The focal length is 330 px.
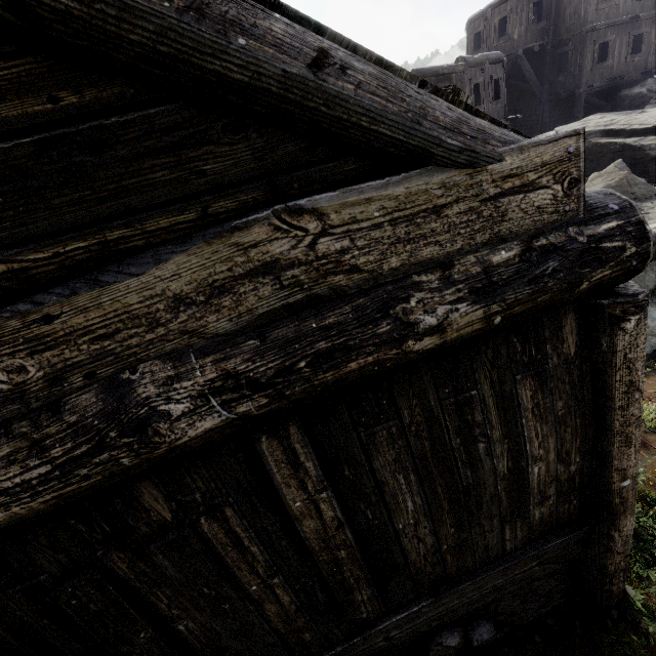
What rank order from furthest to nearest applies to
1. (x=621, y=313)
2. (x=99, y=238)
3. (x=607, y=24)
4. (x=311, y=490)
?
(x=607, y=24), (x=621, y=313), (x=311, y=490), (x=99, y=238)

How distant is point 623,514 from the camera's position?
2516 mm

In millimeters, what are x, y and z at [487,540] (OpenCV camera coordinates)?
(1151, 1536, 2369)

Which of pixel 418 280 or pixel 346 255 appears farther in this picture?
pixel 418 280

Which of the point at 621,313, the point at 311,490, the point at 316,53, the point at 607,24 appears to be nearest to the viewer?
the point at 316,53

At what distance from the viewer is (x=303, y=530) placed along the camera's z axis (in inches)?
68.7

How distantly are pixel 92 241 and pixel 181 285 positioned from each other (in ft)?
1.14

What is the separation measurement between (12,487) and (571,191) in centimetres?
270

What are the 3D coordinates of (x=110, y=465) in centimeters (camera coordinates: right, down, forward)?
(-86, 54, 129)

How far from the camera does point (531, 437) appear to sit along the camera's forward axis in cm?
204

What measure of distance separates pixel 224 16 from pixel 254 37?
9 cm

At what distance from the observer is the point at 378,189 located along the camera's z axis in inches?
53.0

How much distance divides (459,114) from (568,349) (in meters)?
1.43

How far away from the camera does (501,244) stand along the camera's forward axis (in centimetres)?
155

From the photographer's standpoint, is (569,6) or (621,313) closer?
(621,313)

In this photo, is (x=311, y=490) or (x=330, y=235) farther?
(x=311, y=490)

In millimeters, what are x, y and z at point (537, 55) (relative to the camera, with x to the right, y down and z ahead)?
(13161, -17086, 20594)

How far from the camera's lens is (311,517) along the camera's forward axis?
1.73 metres

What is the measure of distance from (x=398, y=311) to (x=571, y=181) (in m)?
1.06

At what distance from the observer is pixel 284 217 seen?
1281mm

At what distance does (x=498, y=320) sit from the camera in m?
1.58

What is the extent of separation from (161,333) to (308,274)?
2.04 ft

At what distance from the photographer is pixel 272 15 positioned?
105 cm
